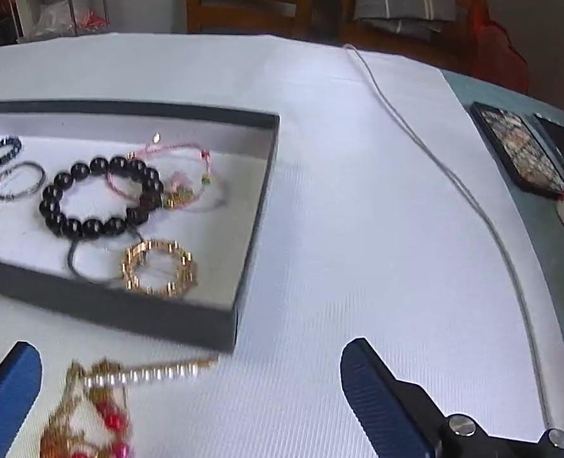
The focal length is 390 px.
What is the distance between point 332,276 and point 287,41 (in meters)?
0.41

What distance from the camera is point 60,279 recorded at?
156mm

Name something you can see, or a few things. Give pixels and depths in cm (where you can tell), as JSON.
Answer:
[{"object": "dark flat case", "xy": [524, 148]}, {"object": "gold round clasp", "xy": [159, 267], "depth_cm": 21.5}, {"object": "pearl hairpin", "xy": [154, 372], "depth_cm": 16.9}, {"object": "dark shallow box", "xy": [78, 298], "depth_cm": 16.7}, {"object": "grey cable", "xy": [473, 204]}, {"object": "black bead bracelet", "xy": [100, 199]}]

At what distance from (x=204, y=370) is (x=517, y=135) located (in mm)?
415

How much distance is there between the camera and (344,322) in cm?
20.8

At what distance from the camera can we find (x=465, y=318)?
0.22 metres

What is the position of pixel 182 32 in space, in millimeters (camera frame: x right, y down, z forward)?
(-306, -678, 1191)

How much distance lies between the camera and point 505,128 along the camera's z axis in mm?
393

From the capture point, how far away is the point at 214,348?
0.18 metres

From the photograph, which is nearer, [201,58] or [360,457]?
[360,457]

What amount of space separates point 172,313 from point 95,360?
0.174 ft

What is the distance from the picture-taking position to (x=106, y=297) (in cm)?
16.1

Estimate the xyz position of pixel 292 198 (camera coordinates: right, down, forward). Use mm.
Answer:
(7, -21, 274)

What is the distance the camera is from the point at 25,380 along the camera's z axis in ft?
0.26

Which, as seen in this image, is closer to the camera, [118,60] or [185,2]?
[118,60]

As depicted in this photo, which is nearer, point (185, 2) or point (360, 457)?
point (360, 457)

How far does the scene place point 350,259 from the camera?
240 mm

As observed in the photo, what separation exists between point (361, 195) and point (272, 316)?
12.5 centimetres
